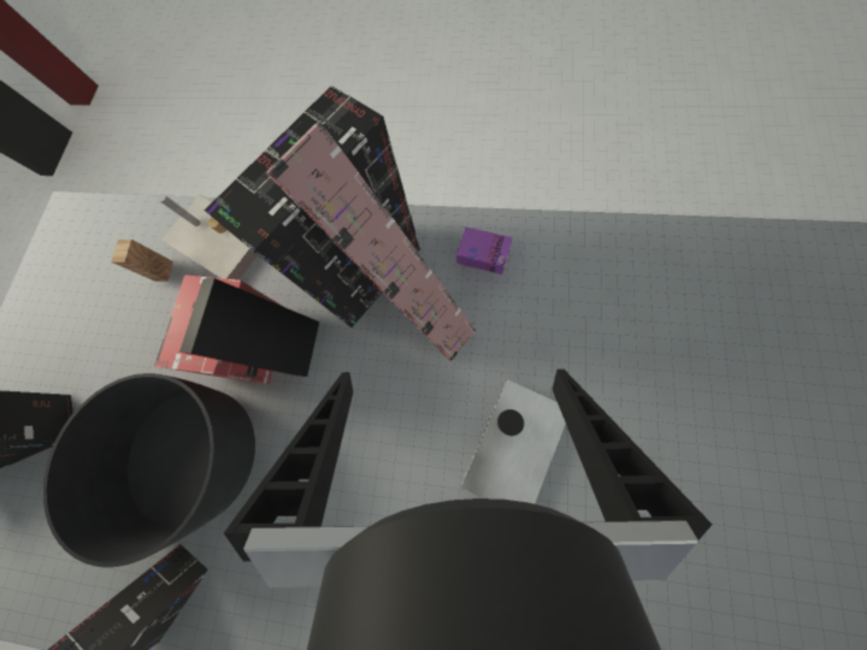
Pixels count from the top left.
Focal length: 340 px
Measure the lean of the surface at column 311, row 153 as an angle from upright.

30 degrees

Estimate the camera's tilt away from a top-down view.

16 degrees

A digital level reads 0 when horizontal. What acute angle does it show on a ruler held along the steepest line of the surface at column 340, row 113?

0 degrees

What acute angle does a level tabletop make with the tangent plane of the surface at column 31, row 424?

90 degrees

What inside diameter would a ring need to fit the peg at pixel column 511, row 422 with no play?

26 millimeters

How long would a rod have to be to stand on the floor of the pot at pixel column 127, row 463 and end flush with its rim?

70 millimeters

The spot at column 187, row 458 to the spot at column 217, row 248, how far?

251 millimeters

